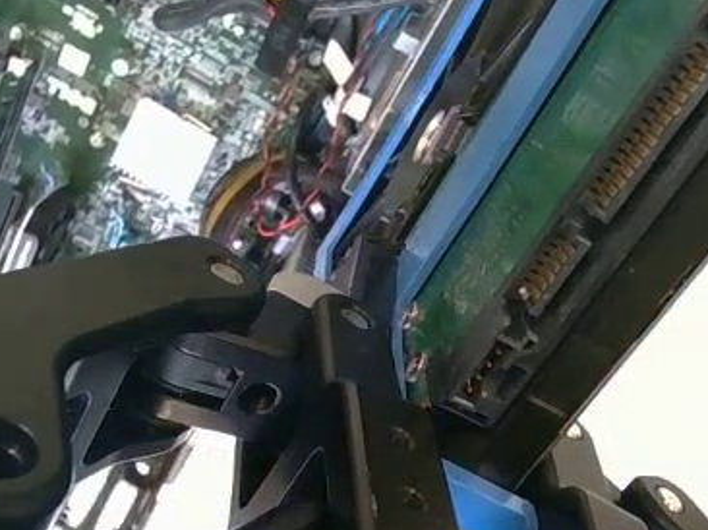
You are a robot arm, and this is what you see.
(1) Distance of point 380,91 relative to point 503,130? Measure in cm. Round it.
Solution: Approx. 24 cm
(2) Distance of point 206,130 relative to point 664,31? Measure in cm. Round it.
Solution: Approx. 36 cm
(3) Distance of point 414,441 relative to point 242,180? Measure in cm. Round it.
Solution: Approx. 30 cm
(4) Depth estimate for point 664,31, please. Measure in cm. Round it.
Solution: Approx. 10 cm
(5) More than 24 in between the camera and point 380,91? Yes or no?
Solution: No
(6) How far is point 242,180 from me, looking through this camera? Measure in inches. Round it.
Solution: Approx. 15 in
